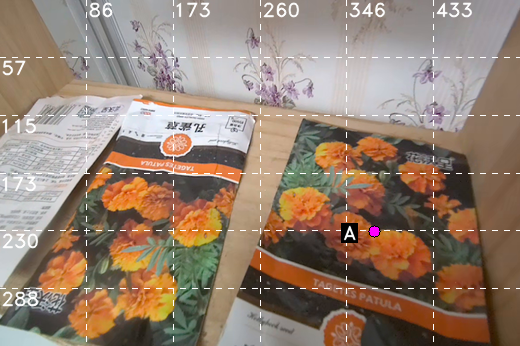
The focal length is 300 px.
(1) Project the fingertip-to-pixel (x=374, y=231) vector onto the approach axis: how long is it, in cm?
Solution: Pixel (x=374, y=231): 7 cm.
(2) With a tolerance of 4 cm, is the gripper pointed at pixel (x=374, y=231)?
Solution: No.
